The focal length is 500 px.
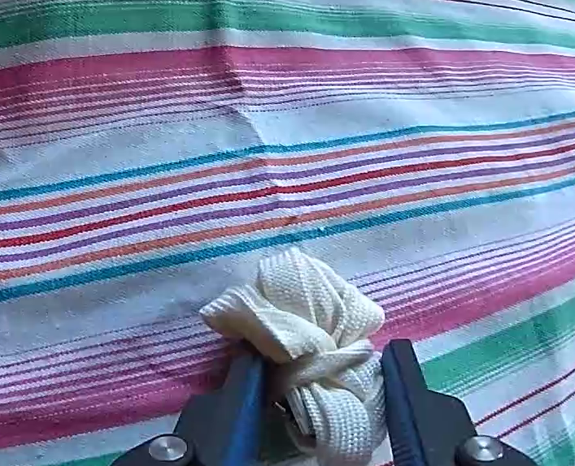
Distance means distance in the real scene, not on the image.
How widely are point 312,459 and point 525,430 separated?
0.245 feet

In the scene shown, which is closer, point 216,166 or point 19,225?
point 19,225

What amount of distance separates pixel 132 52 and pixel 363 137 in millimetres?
82

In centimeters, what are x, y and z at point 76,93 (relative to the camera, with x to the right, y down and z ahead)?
(-6.5, -4.2, 13.9)

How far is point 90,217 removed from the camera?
0.133 m

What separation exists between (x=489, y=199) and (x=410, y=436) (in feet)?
0.370

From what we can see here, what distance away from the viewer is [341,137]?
6.52 inches

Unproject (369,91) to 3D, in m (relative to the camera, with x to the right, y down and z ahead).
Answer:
(0.030, -0.052, 0.177)

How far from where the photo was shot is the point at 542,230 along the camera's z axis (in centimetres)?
17.5

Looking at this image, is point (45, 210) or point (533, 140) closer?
point (45, 210)

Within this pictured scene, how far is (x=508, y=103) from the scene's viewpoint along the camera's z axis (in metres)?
0.196

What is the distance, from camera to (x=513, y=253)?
0.167m

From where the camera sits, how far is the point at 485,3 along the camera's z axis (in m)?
0.218

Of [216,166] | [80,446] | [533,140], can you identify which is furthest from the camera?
[533,140]

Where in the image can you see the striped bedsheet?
[172,62]

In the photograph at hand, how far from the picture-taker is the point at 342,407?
108 millimetres

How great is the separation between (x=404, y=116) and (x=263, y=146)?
0.186ft

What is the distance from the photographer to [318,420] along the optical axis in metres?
0.107
